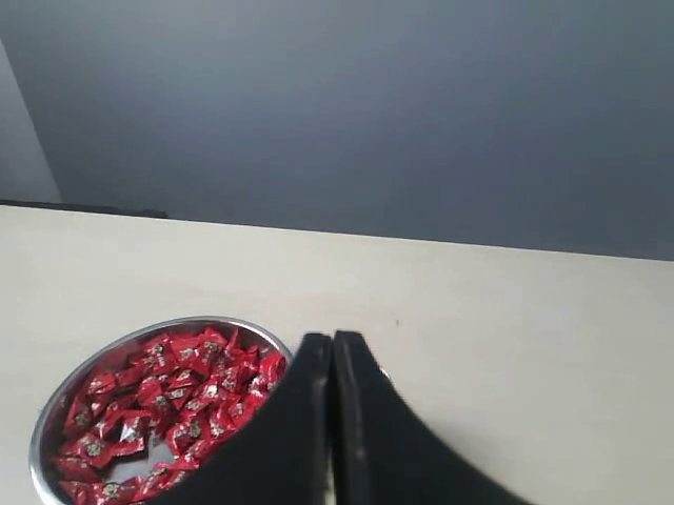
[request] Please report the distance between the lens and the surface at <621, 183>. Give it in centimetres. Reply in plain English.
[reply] The z-distance from the camera to the surface at <621, 183> is 91.8cm.
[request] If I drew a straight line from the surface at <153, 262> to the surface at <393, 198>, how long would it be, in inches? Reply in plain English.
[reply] The 3D distance between the surface at <153, 262> and the surface at <393, 198> comes to 19.3in.
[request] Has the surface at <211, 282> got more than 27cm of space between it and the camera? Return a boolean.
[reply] true
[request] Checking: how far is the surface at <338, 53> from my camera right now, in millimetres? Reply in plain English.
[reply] In camera coordinates, the surface at <338, 53> has a depth of 886mm.
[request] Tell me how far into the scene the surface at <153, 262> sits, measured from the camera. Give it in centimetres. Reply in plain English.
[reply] The surface at <153, 262> lies at roughly 72.0cm from the camera.
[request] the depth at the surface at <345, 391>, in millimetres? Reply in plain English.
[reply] Relative to the camera, the surface at <345, 391> sits at a depth of 89mm.
